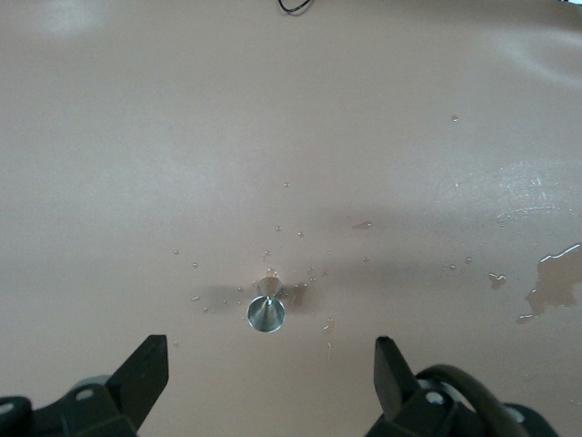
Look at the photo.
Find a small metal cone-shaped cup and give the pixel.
(265, 311)
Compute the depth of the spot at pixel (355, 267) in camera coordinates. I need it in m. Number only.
0.561
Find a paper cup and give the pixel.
Not found.
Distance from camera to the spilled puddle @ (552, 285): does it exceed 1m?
No.
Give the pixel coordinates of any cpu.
Not in frame.
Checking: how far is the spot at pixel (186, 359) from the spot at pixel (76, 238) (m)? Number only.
0.255
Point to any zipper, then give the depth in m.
Zipper not visible.
